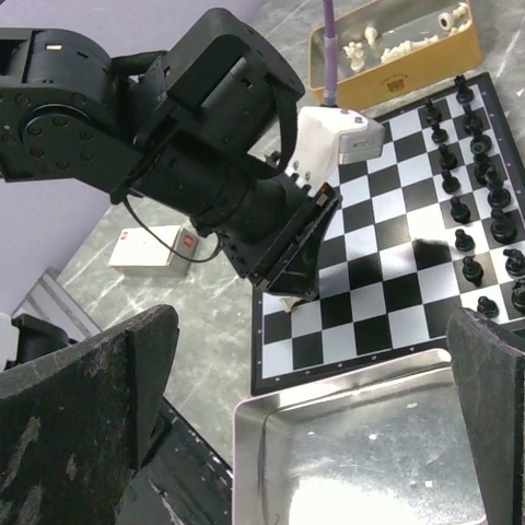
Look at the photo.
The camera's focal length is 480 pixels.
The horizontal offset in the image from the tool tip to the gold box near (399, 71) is eight centimetres right.
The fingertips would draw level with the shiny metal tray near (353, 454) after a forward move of five centimetres.
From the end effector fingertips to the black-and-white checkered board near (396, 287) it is twenty-eight centimetres.
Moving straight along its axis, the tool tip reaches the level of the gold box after forty centimetres.
